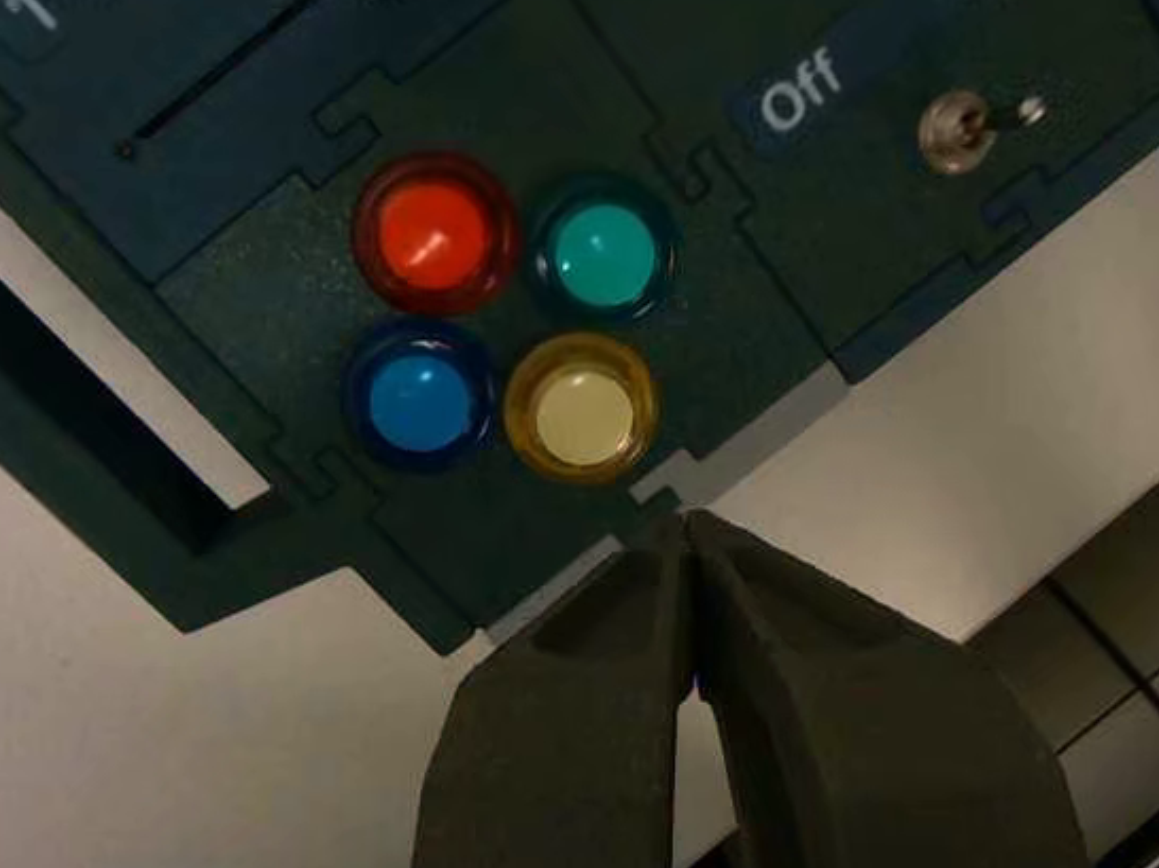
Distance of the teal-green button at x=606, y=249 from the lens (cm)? 18.2 cm, roughly.
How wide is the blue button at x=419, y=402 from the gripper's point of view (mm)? Around 21 mm across.
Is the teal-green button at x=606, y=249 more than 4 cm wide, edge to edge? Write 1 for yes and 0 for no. 0
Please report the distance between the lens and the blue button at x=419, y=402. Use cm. 18.5 cm from the camera.
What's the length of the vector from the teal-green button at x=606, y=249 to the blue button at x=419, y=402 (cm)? I'd say 4.8 cm.
